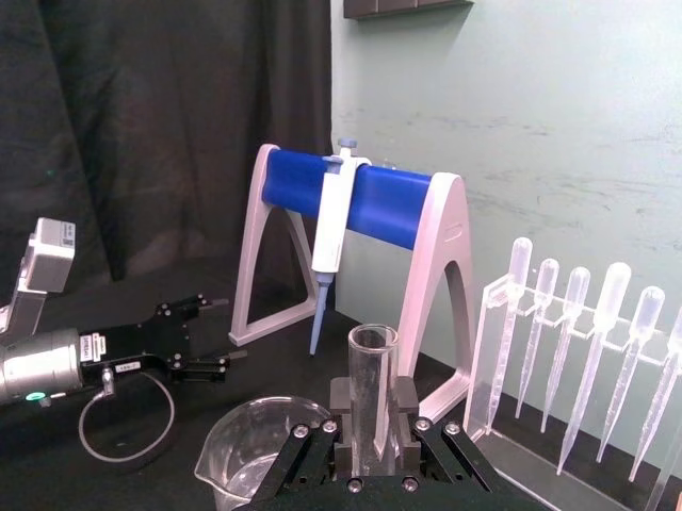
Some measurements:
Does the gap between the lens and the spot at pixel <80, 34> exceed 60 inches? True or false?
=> false
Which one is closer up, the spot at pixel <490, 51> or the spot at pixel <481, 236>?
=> the spot at pixel <490, 51>
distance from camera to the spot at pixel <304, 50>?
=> approx. 32.6 inches
